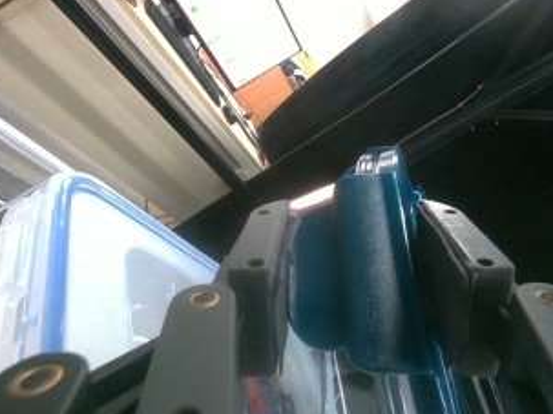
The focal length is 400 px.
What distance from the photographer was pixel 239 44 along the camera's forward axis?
1.714 m

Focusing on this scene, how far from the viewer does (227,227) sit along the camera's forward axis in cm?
133.9

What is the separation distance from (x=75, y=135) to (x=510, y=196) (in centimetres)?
153.4

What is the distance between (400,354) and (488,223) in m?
1.440

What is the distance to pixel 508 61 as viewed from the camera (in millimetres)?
1301

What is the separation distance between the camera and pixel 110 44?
0.899m

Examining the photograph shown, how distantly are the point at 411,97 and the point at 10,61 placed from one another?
122.4cm

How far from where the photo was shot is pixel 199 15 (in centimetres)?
160.5

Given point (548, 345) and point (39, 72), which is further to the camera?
point (39, 72)

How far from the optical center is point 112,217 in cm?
14.7

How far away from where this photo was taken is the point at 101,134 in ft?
4.760

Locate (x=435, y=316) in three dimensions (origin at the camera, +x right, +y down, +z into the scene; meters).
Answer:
(0.036, 0.025, 0.087)

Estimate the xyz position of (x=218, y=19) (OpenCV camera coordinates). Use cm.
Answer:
(-23.2, -75.9, 163.1)

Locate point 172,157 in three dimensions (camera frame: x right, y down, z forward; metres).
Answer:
(-0.404, -0.193, 1.605)

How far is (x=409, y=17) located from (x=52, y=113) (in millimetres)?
1520

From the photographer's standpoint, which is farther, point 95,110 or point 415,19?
point 415,19

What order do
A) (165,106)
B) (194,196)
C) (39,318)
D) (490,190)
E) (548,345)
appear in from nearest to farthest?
1. (548,345)
2. (39,318)
3. (165,106)
4. (490,190)
5. (194,196)

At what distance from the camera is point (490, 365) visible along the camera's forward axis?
7.6cm

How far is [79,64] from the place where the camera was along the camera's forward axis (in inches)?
50.11

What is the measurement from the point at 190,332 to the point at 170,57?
1434 mm

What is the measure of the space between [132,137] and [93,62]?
11.51 inches

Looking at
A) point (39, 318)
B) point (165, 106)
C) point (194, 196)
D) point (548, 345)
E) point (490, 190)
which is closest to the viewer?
point (548, 345)

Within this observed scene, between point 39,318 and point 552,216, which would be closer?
point 39,318
